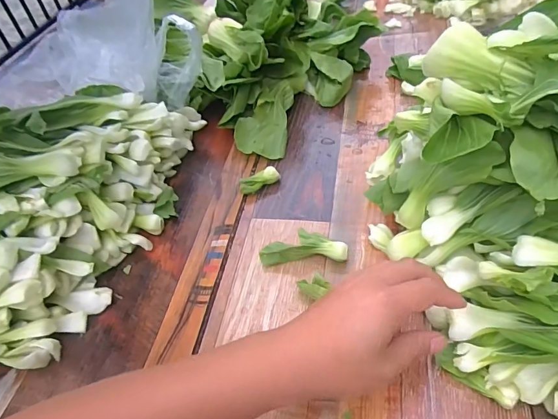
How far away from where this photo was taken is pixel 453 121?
37.7cm

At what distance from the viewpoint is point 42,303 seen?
42.2 cm

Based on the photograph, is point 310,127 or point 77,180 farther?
point 310,127

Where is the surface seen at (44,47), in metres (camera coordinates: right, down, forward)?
(-0.367, -0.254, 0.672)

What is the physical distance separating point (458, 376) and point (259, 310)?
0.189 metres

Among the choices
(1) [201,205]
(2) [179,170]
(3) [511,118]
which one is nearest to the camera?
(3) [511,118]

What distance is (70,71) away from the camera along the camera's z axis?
68.5cm

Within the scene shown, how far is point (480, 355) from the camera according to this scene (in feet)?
1.129

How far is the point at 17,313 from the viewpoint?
41.2 cm

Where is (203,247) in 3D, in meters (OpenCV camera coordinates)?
(-0.087, 0.044, 0.492)

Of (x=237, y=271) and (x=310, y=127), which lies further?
(x=310, y=127)

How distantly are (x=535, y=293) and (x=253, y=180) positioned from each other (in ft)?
1.094

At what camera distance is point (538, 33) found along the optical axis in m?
0.366

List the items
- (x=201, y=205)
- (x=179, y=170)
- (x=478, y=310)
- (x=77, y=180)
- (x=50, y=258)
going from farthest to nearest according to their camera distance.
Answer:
(x=179, y=170), (x=201, y=205), (x=77, y=180), (x=50, y=258), (x=478, y=310)

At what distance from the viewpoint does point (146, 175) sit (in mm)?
528

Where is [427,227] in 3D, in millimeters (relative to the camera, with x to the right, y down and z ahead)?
(139, 16, 390)

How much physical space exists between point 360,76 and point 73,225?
51.1 centimetres

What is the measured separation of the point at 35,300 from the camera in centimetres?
40.9

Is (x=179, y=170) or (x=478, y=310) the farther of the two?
(x=179, y=170)

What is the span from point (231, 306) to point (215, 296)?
0.023 m

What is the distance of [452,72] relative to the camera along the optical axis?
39.2cm

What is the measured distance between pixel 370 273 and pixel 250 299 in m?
0.156

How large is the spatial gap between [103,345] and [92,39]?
1.395 ft
